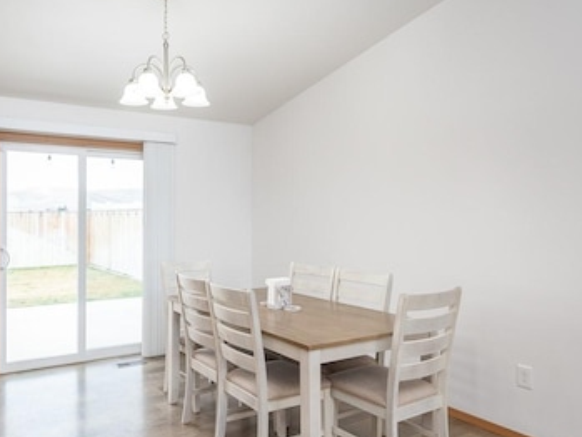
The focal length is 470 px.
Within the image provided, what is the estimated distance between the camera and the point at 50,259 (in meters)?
3.72

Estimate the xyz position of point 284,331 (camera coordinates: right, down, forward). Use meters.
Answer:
(-0.05, 0.55, 2.30)

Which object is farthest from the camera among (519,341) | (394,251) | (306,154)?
(306,154)

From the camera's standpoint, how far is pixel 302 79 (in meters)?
4.17

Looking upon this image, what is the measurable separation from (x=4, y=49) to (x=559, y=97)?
342cm

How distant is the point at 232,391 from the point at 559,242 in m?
1.98

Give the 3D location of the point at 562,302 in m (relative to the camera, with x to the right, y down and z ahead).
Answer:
(1.45, 0.46, 2.92)

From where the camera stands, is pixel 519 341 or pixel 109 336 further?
pixel 109 336

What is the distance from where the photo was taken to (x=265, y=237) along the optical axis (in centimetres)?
489

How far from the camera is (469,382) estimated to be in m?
3.30

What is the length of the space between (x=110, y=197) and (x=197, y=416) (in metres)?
2.10

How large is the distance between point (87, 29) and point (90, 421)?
2.54 meters

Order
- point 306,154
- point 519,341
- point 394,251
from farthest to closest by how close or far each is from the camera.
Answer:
point 306,154, point 394,251, point 519,341

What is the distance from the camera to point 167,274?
354 centimetres

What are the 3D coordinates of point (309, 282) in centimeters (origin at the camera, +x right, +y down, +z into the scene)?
(10, 46, 344)

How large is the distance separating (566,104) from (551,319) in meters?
1.20

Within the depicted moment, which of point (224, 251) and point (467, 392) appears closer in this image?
point (467, 392)

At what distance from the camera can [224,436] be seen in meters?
2.66

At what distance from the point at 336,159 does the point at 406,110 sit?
2.40 ft

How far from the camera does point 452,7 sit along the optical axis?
3.37 meters

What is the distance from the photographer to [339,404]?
3.33m

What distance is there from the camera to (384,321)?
8.50 ft

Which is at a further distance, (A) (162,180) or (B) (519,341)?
(A) (162,180)
